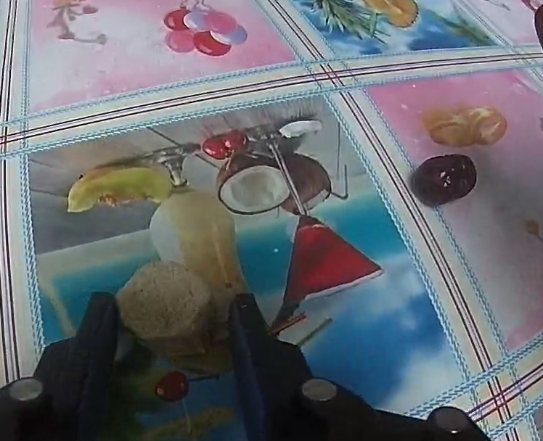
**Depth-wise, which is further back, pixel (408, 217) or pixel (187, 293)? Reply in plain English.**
That would be pixel (408, 217).

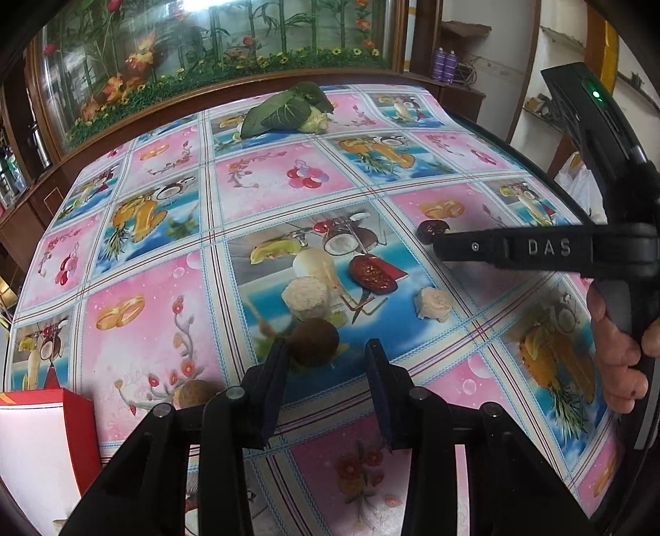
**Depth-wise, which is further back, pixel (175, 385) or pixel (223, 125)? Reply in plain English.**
That would be pixel (223, 125).

